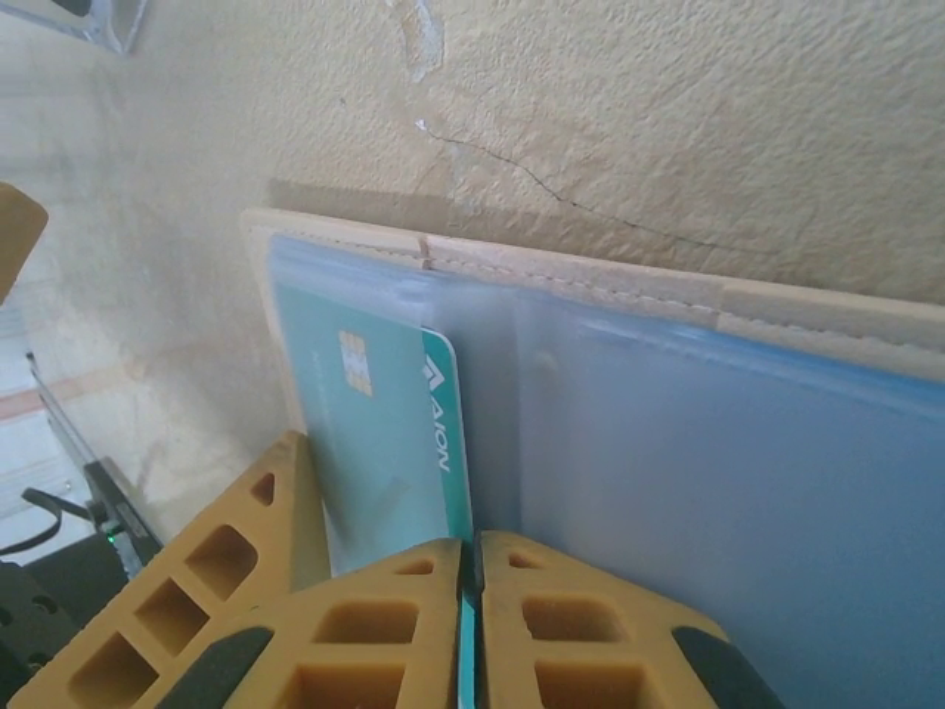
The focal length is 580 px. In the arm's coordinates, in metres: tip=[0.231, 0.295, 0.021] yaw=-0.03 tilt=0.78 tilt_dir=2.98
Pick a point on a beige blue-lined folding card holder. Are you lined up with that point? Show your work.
Beige blue-lined folding card holder: pixel (709, 316)
Spot straight below the gripper: (513, 532)
Error right in the image ≈ 0.028 m
Error up in the image ≈ 0.046 m
Image right, in the arm's axes = (cos(yaw), sin(yaw)) = (cos(-0.03), sin(-0.03)) = (1.000, -0.030)
Image up, in the arm's axes = (-sin(yaw), cos(yaw)) = (0.030, 1.000)
Move = error right · image right + error up · image up = 0.028 · (1.000, -0.030) + 0.046 · (0.030, 1.000) = (0.029, 0.045) m
New position = tip + move = (0.231, 0.295) + (0.029, 0.045) = (0.260, 0.340) m
Distance to move = √(0.029² + 0.045²) = 0.054 m
Lined up (within 0.02 m)? 0.054 ≥ 0.02, so no
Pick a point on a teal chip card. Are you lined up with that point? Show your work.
Teal chip card: pixel (392, 429)
Spot straight below the gripper: (513, 532)
Error right in the image ≈ -0.024 m
Error up in the image ≈ 0.014 m
Image right, in the arm's axes = (cos(yaw), sin(yaw)) = (cos(-0.03), sin(-0.03)) = (1.000, -0.030)
Image up, in the arm's axes = (-sin(yaw), cos(yaw)) = (0.030, 1.000)
Move = error right · image right + error up · image up = -0.024 · (1.000, -0.030) + 0.014 · (0.030, 1.000) = (-0.024, 0.015) m
New position = tip + move = (0.231, 0.295) + (-0.024, 0.015) = (0.207, 0.310) m
Distance to move = √((-0.024)² + 0.015²) = 0.028 m
Lined up (within 0.02 m)? 0.028 ≥ 0.02, so no
